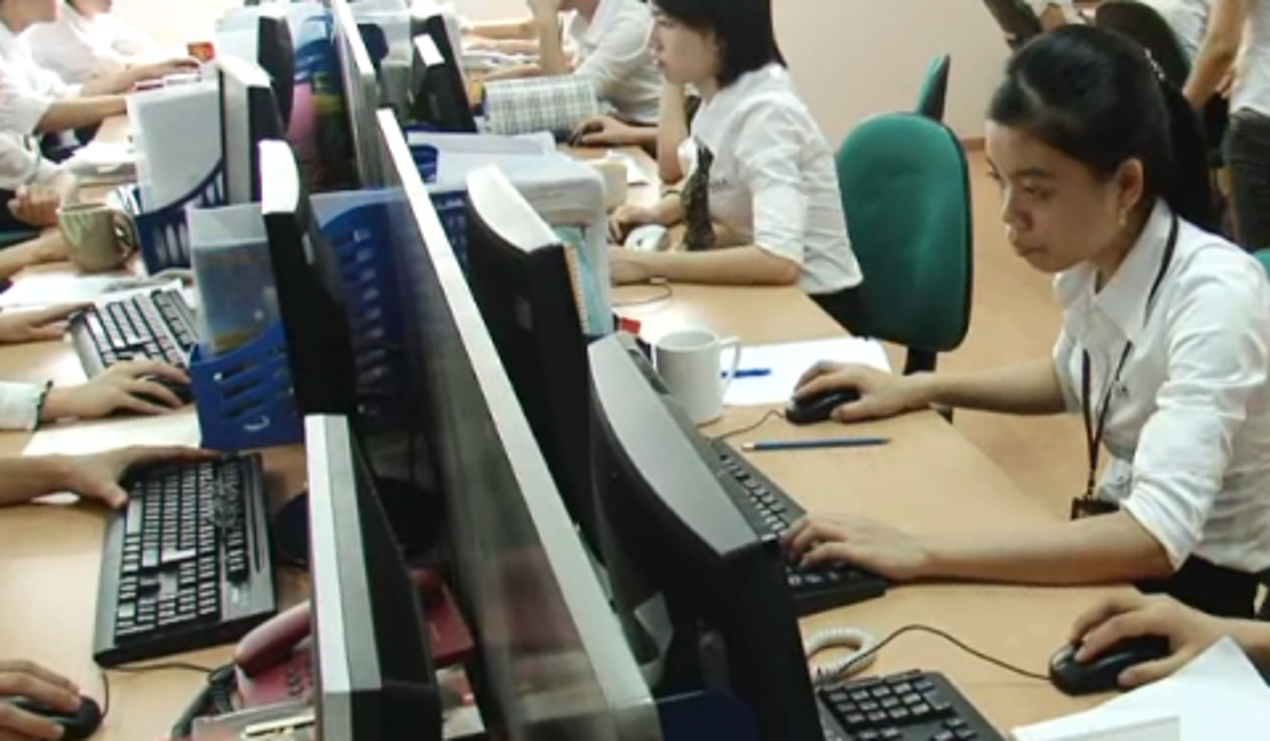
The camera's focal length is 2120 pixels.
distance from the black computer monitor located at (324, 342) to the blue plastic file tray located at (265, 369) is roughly 0.36 m
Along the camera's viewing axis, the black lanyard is 2.40 m out.
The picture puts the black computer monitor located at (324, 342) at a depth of 2.22 m.
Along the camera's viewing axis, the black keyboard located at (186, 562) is 2.26 m out.
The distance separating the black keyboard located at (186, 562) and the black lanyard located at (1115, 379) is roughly 1.05 m.
